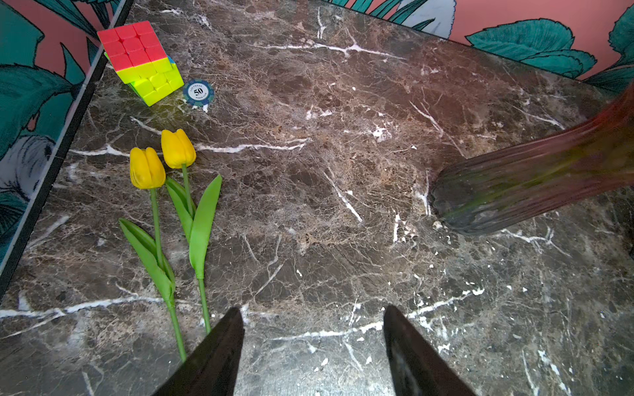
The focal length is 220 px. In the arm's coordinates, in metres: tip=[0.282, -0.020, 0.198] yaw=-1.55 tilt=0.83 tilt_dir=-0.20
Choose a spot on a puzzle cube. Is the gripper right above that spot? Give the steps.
Puzzle cube: at (144, 66)
Spot straight below the gripper: (276, 290)
Offset right in the picture: about -0.163 m
Offset up in the picture: about 0.226 m
Picture right, in the arm's axes = (cos(yaw), sin(yaw)) = (cos(-1.55), sin(-1.55)) = (0.021, -1.000)
Picture up, in the arm's axes = (-sin(yaw), cos(yaw)) = (1.000, 0.021)
Move = offset right * picture right + offset up * picture up = -0.163 * (0.021, -1.000) + 0.226 * (1.000, 0.021) = (0.223, 0.168) m
Goal = tip + move = (0.282, -0.020) + (0.223, 0.168) = (0.505, 0.148) m
Distance to move = sqrt(0.223^2 + 0.168^2) = 0.279 m
Lined up (within 0.02 m)? 0.279 >= 0.02, so no
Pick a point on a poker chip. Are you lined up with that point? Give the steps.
Poker chip: at (196, 91)
Spot straight below the gripper: (276, 290)
Offset right in the picture: about -0.122 m
Offset up in the picture: about 0.246 m
Picture right, in the arm's axes = (cos(yaw), sin(yaw)) = (cos(-1.55), sin(-1.55)) = (0.021, -1.000)
Picture up, in the arm's axes = (-sin(yaw), cos(yaw)) = (1.000, 0.021)
Move = offset right * picture right + offset up * picture up = -0.122 * (0.021, -1.000) + 0.246 * (1.000, 0.021) = (0.243, 0.127) m
Goal = tip + move = (0.282, -0.020) + (0.243, 0.127) = (0.525, 0.107) m
Distance to move = sqrt(0.243^2 + 0.127^2) = 0.274 m
Lined up (within 0.02 m)? 0.274 >= 0.02, so no
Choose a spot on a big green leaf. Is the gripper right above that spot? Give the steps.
Big green leaf: at (161, 274)
Spot straight below the gripper: (276, 290)
Offset right in the picture: about -0.121 m
Offset up in the picture: about 0.019 m
Picture right, in the arm's axes = (cos(yaw), sin(yaw)) = (cos(-1.55), sin(-1.55)) = (0.021, -1.000)
Picture up, in the arm's axes = (-sin(yaw), cos(yaw)) = (1.000, 0.021)
Move = offset right * picture right + offset up * picture up = -0.121 * (0.021, -1.000) + 0.019 * (1.000, 0.021) = (0.016, 0.121) m
Goal = tip + move = (0.282, -0.020) + (0.016, 0.121) = (0.298, 0.101) m
Distance to move = sqrt(0.016^2 + 0.121^2) = 0.122 m
Lined up (within 0.02 m)? 0.122 >= 0.02, so no
